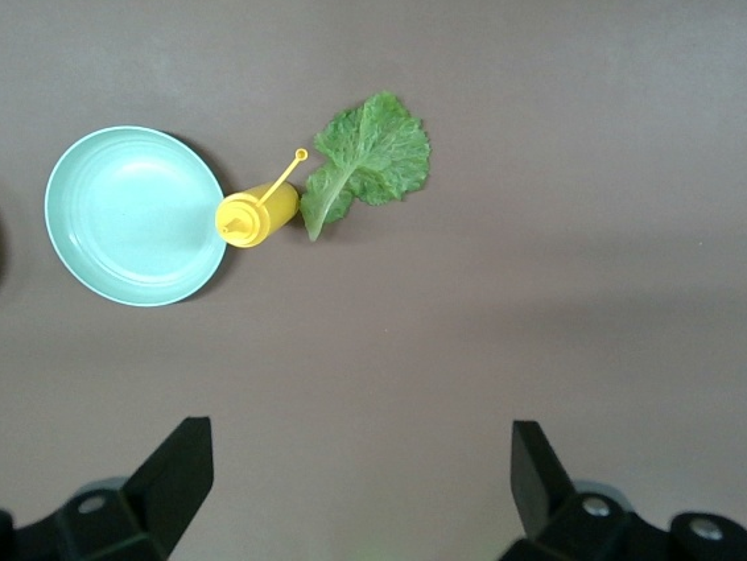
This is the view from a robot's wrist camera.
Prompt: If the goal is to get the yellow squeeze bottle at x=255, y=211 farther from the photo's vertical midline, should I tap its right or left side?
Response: Right

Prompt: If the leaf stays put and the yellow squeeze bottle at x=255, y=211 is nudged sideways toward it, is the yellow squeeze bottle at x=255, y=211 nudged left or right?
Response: Right

